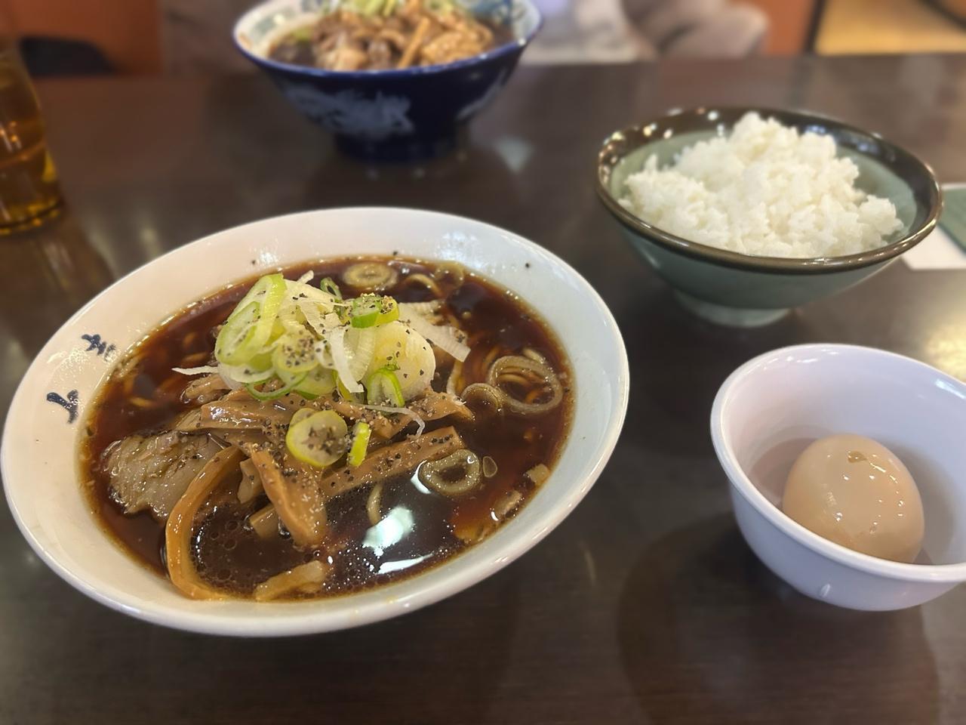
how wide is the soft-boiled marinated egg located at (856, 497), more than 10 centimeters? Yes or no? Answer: No.
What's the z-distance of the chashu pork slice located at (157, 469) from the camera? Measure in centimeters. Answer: 32.0
